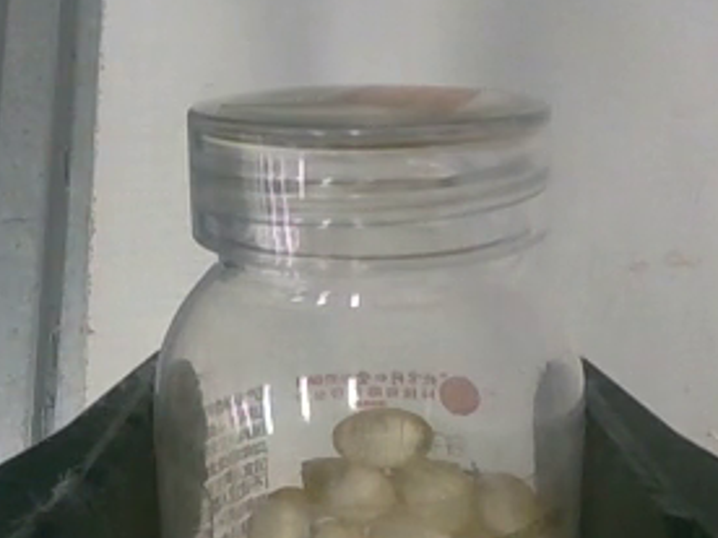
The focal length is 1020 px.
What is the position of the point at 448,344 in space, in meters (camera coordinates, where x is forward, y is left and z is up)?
(0.102, -0.009, -0.008)

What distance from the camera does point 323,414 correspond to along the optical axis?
0.10m

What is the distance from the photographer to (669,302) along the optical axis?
0.33 m

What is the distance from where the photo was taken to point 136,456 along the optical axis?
0.11 metres

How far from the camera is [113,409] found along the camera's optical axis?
0.12 meters

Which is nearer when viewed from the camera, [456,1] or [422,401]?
[422,401]

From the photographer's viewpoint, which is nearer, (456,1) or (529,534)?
(529,534)

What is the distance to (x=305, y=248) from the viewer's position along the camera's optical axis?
0.323 ft

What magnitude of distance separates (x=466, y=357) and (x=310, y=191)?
2.3cm

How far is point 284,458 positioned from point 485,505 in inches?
0.82

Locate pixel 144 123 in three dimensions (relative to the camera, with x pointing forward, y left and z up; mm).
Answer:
(372, 78, 53)

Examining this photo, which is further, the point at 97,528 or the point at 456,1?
the point at 456,1

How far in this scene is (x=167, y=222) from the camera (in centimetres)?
35.9

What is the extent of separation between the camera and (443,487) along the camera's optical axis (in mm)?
101

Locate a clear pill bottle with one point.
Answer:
[368, 513]

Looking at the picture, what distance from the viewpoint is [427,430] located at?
101mm

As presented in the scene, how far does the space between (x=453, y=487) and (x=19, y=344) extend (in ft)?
0.94

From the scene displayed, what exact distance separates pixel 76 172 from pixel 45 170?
13mm
